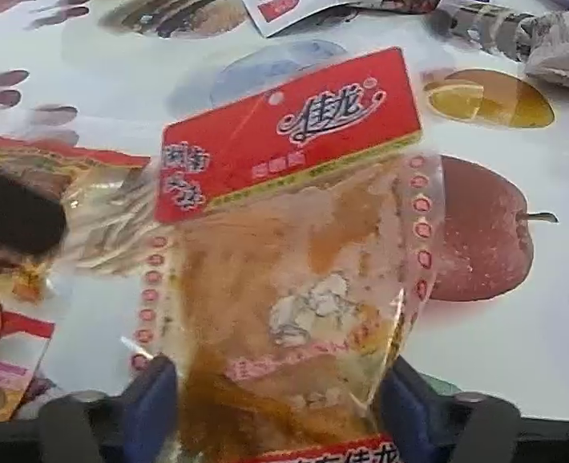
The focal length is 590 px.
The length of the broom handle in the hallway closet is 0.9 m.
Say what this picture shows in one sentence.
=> It shows a packaged snack with a red label and Chinese writing close to a gripper, over a white surface decorated with fruit pictures.
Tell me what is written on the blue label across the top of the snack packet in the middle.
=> The label across the top of that packet is red, not blue, and its large white-outlined characters read 佳龙.
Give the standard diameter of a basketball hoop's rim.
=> A standard basketball rim is 18 inches, or about 46 cm, in diameter.
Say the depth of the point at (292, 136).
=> About 17.8 centimetres from the camera.
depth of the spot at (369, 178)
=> Approximately 15.8 centimetres.
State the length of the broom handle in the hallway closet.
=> The broom handle is 0.9 m long.
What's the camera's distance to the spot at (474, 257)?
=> 20.7 centimetres, roughly.
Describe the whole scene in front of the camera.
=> A clear plastic snack packet with a red top label and Chinese writing is in the middle, near the dark gripper parts at the bottom edge. Beneath it is a white surface printed with pictures of fruit, including a red apple on the right. Other packets are partly visible along the left side and at the top.
